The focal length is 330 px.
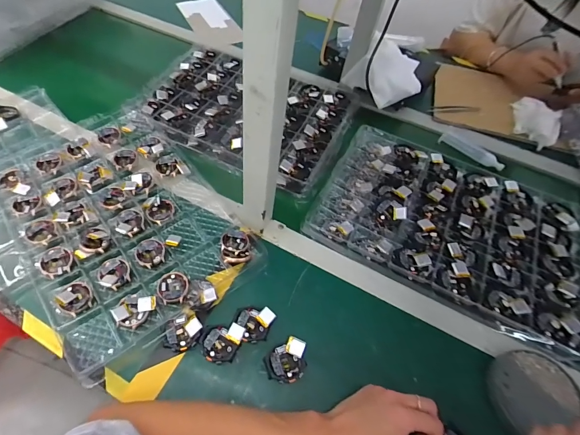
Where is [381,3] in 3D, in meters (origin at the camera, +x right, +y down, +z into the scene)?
(0.172, -0.413, 0.654)

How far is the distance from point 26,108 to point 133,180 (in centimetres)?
34.6

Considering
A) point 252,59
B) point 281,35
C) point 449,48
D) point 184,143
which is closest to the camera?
point 281,35

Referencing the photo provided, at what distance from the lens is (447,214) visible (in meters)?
0.593

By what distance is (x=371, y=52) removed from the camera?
2.316 feet

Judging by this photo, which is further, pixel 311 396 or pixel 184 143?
pixel 184 143

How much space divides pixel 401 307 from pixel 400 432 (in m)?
0.182

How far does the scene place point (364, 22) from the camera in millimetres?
683

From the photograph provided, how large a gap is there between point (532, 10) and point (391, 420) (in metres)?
1.028

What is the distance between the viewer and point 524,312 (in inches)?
19.77

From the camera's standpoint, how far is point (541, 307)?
52.1 cm

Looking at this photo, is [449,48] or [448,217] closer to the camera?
[448,217]

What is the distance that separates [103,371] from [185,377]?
4.21 inches

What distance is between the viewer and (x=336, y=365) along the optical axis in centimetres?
46.1

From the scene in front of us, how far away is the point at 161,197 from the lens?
0.551m

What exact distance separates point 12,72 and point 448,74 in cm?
141.1

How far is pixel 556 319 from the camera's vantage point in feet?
1.671

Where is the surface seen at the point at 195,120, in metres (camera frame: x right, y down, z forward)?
(-0.198, -0.201, 0.666)

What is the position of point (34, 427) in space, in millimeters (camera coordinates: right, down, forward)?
(-797, 655, 954)

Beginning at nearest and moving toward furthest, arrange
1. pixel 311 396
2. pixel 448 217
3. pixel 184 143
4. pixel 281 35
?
pixel 281 35, pixel 311 396, pixel 448 217, pixel 184 143

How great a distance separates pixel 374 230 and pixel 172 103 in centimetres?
49.8

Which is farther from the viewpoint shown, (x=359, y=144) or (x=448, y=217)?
(x=359, y=144)

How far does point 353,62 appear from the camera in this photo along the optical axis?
2.435ft
